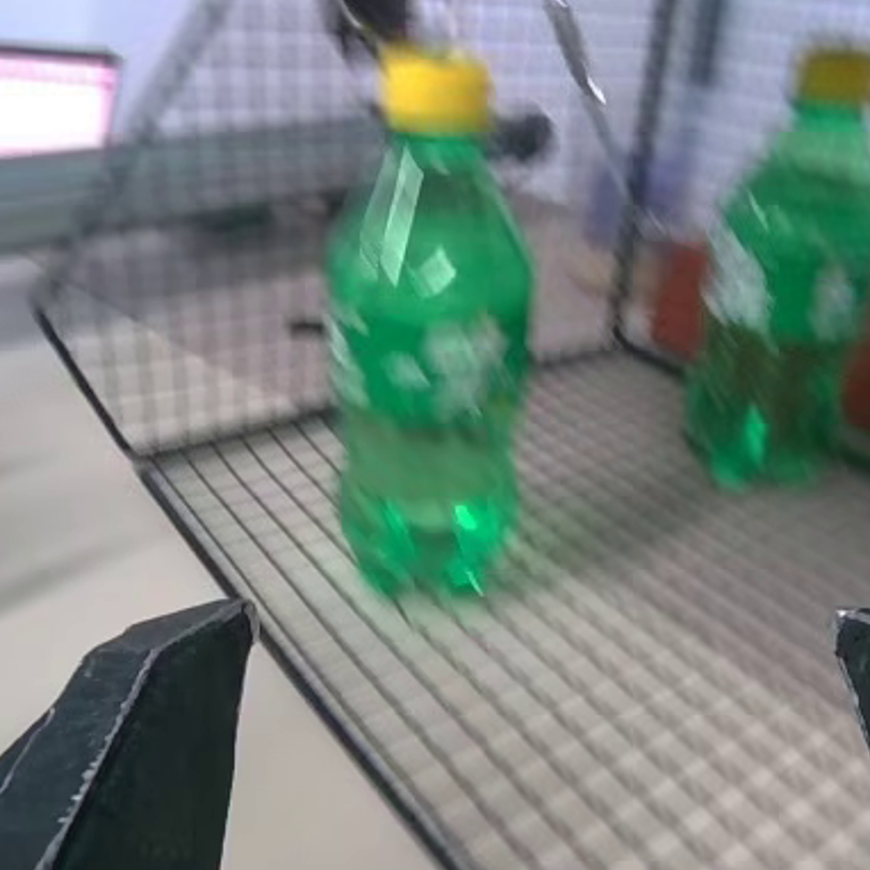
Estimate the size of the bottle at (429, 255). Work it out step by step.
Real span: about 15.9 cm
Endpoints: (429, 51), (429, 588)
Span in the image = 588 - 51 = 537 px
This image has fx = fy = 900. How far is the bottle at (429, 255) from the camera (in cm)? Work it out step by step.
Depth = focal length * real span / span in the image = 900 * 15.9 / 537 = 26.6 cm
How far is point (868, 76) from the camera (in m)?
0.30
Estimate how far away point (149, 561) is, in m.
0.31
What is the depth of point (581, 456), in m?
0.38
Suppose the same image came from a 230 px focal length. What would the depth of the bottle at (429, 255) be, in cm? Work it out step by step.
Depth = focal length * real span / span in the image = 230 * 15.9 / 537 = 6.8 cm
